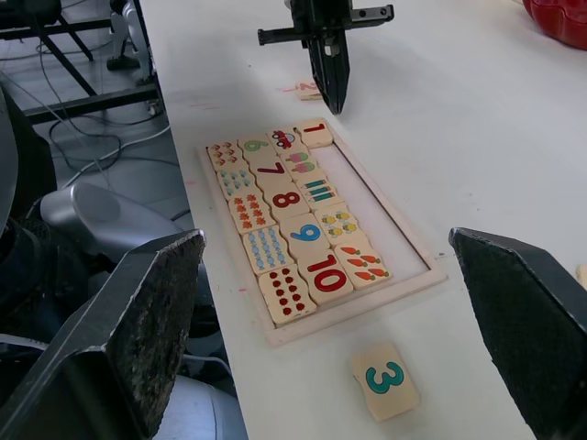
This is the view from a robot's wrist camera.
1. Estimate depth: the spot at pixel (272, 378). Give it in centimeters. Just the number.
19.7
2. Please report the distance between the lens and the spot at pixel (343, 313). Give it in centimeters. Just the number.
22.1
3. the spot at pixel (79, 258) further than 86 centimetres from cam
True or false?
false
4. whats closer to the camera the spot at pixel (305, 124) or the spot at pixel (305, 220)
spot at pixel (305, 220)
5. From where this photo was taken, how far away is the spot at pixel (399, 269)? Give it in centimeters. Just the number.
24.4
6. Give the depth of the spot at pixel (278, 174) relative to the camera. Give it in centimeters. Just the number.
29.9
